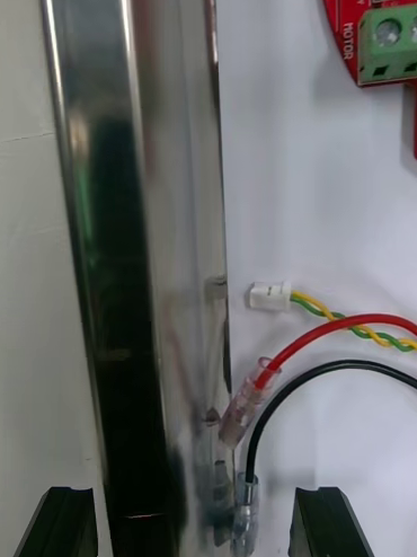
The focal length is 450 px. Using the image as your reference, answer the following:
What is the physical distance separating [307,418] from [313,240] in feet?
0.136

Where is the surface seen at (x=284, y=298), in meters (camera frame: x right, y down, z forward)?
(0.016, 0.004, 0.093)

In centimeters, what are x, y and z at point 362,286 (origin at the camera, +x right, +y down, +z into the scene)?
(3.2, 0.2, 9.3)

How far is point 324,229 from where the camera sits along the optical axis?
90 mm

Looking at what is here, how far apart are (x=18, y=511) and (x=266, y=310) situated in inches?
3.24

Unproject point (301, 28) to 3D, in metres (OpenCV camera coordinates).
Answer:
(0.017, -0.045, 0.081)

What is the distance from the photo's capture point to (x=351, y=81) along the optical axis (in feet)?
0.273

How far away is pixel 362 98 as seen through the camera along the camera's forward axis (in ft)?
0.275

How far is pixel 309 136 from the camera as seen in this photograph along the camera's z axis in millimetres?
86

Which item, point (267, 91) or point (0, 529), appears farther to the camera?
point (0, 529)

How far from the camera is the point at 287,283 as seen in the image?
0.305 feet

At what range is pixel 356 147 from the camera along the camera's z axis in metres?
0.086

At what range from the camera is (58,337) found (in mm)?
97

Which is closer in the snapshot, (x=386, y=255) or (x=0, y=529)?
(x=386, y=255)

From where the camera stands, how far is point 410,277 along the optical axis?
0.093 m

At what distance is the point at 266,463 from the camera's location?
105 millimetres

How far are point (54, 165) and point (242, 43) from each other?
42mm

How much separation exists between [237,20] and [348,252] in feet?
0.159

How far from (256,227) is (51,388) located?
0.059 meters

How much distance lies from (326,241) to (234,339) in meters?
0.028
